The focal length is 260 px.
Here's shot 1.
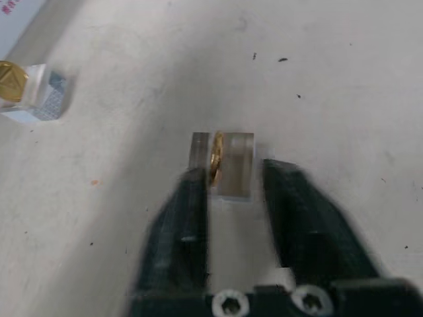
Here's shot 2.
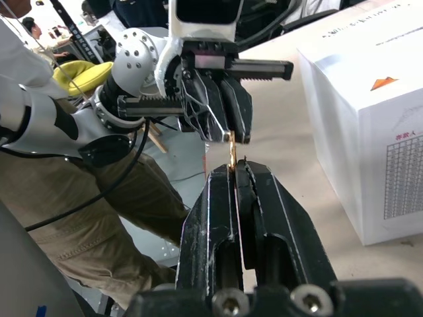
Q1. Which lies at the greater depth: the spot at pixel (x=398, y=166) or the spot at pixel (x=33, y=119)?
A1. spot at pixel (x=33, y=119)

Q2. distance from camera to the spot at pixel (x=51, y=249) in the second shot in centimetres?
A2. 51.9

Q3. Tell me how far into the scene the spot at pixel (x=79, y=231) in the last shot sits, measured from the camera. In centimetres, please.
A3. 53.3

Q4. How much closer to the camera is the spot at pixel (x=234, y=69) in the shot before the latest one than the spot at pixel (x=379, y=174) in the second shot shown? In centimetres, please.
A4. 2.9

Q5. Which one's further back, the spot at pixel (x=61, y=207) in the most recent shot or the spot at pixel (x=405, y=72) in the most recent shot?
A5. spot at pixel (x=61, y=207) in the most recent shot

